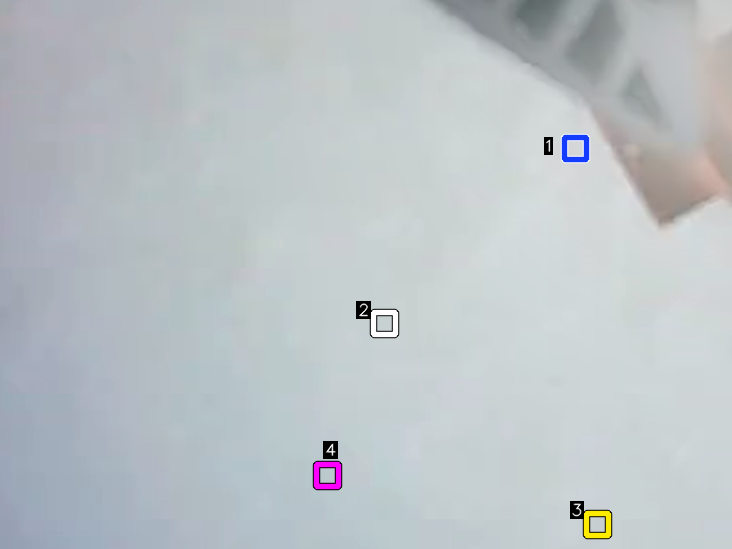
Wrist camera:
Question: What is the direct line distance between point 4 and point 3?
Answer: 0.059 m

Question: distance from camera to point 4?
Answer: 0.193 m

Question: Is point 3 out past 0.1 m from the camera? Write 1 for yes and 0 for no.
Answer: 1

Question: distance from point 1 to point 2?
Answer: 0.061 m

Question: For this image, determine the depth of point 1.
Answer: 0.208 m

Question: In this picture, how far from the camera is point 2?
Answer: 0.209 m

